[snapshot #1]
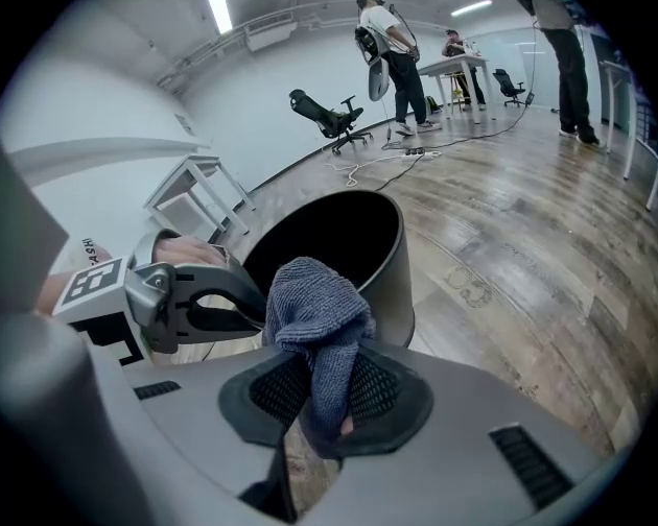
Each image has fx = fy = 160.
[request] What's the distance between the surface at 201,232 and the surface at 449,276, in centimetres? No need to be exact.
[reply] 209 cm
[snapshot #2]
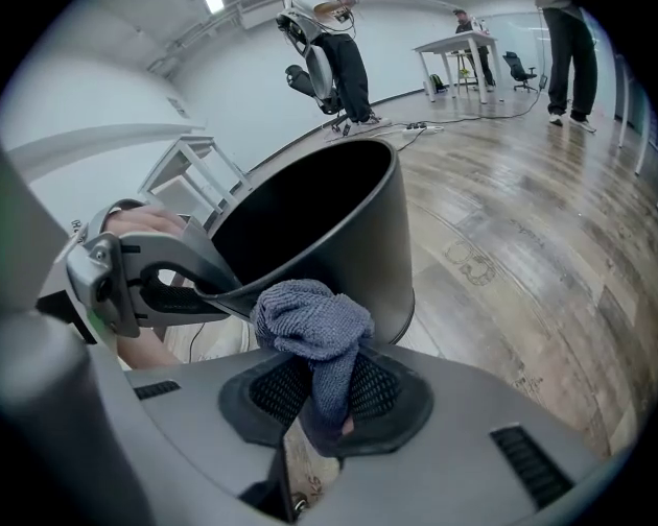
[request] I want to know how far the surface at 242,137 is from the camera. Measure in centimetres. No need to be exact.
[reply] 236 cm
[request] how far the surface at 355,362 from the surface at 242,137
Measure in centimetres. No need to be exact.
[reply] 379 cm
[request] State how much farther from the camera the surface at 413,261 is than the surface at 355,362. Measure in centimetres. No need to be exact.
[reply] 22 cm
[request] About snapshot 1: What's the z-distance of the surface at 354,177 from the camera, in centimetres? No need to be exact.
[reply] 100 cm
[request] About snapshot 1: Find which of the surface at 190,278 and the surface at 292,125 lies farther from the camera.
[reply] The surface at 292,125
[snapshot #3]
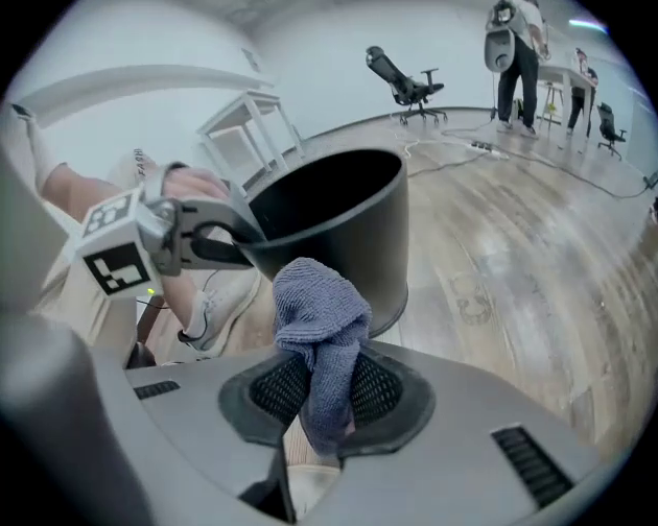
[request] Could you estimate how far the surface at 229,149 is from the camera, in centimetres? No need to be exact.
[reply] 128 cm
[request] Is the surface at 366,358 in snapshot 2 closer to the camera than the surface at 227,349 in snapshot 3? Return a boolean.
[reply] True
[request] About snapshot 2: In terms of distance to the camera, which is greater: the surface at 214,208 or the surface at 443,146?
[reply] The surface at 214,208
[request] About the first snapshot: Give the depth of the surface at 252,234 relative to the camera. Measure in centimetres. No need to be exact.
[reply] 115 cm
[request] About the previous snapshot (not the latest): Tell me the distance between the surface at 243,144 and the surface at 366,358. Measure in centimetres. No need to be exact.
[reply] 378 cm
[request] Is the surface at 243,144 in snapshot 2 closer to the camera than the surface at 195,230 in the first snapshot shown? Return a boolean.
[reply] False
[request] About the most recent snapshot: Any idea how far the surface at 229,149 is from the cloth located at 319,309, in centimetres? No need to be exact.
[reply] 200 cm
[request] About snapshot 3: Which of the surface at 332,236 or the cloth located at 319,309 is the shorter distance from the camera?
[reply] The cloth located at 319,309
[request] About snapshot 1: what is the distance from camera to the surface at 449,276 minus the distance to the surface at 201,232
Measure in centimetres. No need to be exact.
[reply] -115 cm
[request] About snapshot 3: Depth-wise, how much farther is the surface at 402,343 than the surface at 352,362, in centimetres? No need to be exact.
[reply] 16 cm
